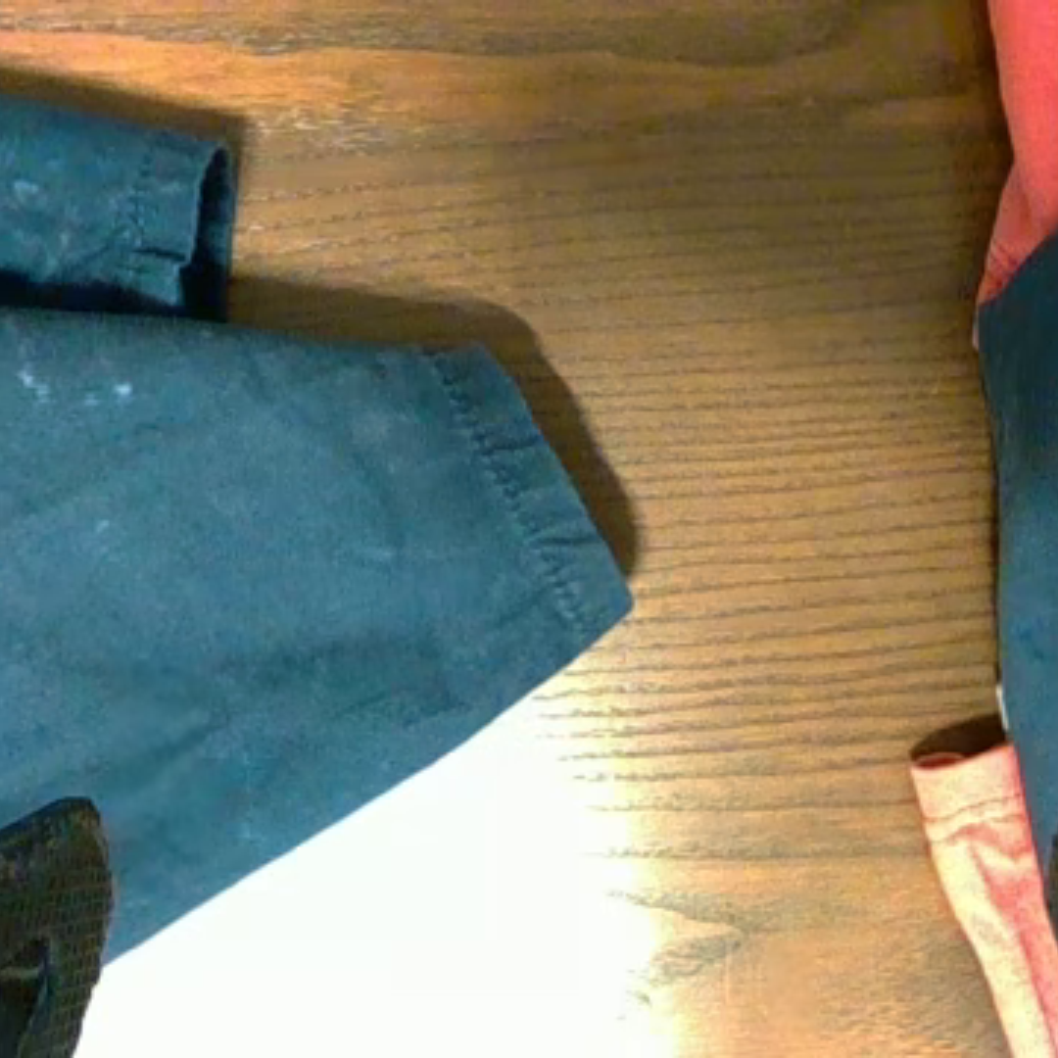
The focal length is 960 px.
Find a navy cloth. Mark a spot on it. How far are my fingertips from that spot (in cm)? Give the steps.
Where the fingertips would meet: at (568, 875), depth ≈ 9.5 cm
Navy cloth: at (145, 562), depth ≈ 19.9 cm
Forward = object depth - fingertip depth = 19.9 - 9.5 = 10.4 cm
Right of the fingertips ≈ -8.9 cm
Down from the fingertips ≈ -2.7 cm
Distance = sqrt(forward^2 + right^2 + down^2) = sqrt(10.4^2 + (-8.9)^2 + (-2.7)^2) = 14.0 cm
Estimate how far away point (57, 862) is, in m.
0.09
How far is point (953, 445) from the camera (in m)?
0.21
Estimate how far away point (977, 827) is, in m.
0.21
